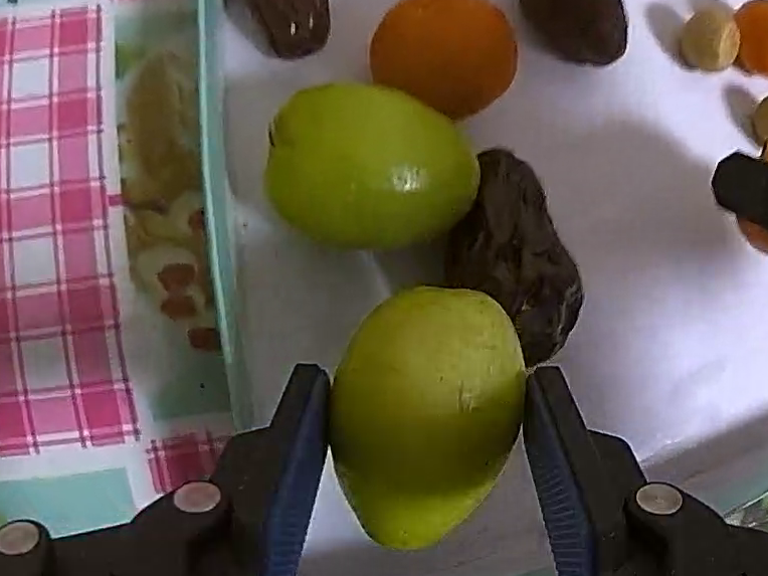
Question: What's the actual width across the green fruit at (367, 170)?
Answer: 4.9 cm.

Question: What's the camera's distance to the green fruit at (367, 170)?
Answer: 13.4 cm.

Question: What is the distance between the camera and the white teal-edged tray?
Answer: 19.8 cm.

